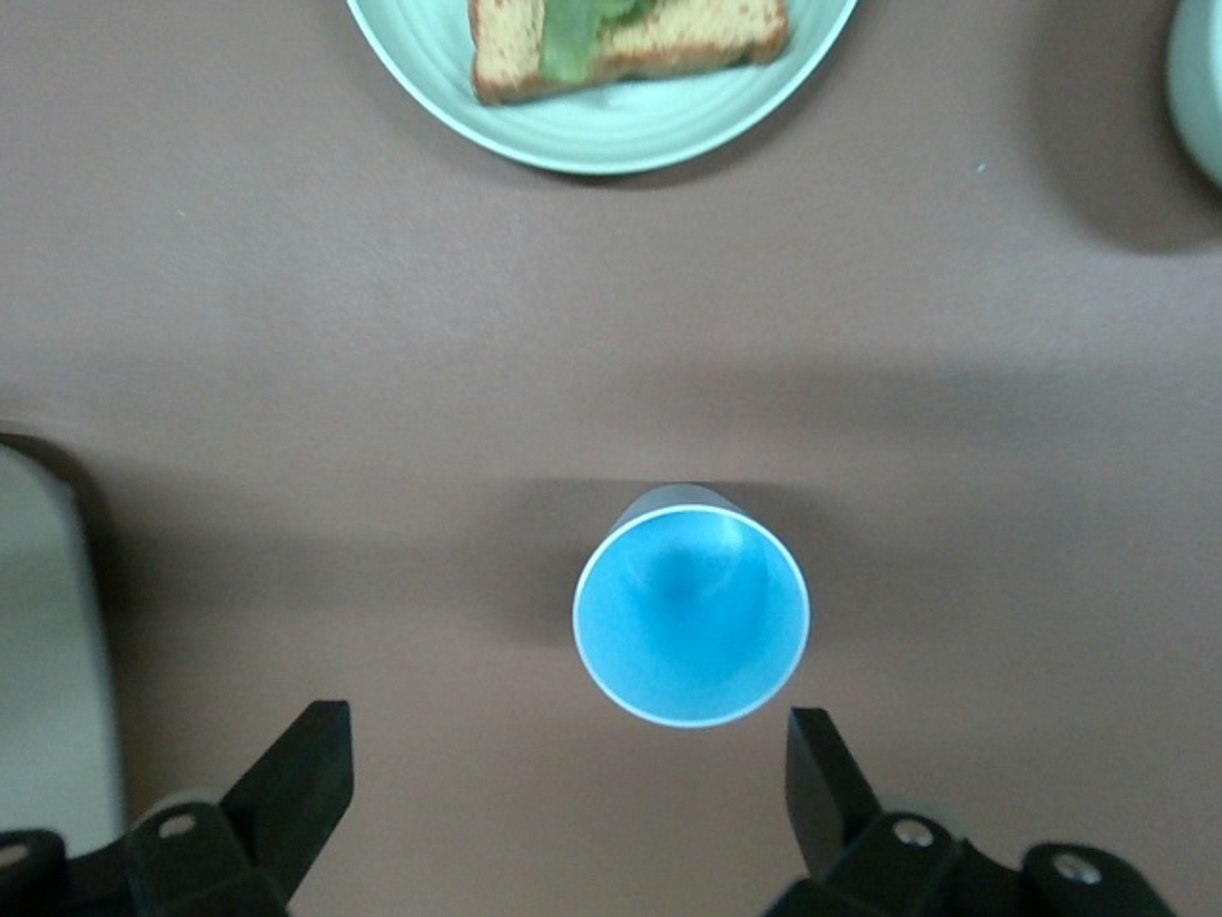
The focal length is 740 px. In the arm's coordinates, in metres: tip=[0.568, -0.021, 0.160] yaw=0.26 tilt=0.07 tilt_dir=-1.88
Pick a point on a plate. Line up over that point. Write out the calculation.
Plate: at (634, 125)
Spot straight below the gripper: (601, 587)
Gap right in the picture ≈ 0.014 m
Gap up in the picture ≈ 0.173 m
Picture right, in the arm's axes = (cos(yaw), sin(yaw)) = (cos(0.26), sin(0.26)) = (0.966, 0.257)
Picture up, in the arm's axes = (-sin(yaw), cos(yaw)) = (-0.257, 0.966)
Move = gap right * picture right + gap up * picture up = 0.014 * (0.966, 0.257) + 0.173 * (-0.257, 0.966) = (-0.031, 0.171) m
Goal = tip + move = (0.568, -0.021) + (-0.031, 0.171) = (0.537, 0.150) m
Distance to move = sqrt((-0.031)^2 + 0.171^2) = 0.174 m
Lined up before moving (within 0.02 m)? 0.174 >= 0.02, so no
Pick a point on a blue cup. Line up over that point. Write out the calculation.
Blue cup: at (694, 602)
Spot straight below the gripper: (601, 587)
Gap right in the picture ≈ 0.037 m
Gap up in the picture ≈ -0.022 m
Picture right, in the arm's axes = (cos(yaw), sin(yaw)) = (cos(0.26), sin(0.26)) = (0.966, 0.257)
Picture up, in the arm's axes = (-sin(yaw), cos(yaw)) = (-0.257, 0.966)
Move = gap right * picture right + gap up * picture up = 0.037 * (0.966, 0.257) + (-0.022) * (-0.257, 0.966) = (0.041, -0.012) m
Goal = tip + move = (0.568, -0.021) + (0.041, -0.012) = (0.609, -0.033) m
Distance to move = sqrt(0.041^2 + (-0.012)^2) = 0.043 m
Lined up before moving (within 0.02 m)? 0.043 >= 0.02, so no
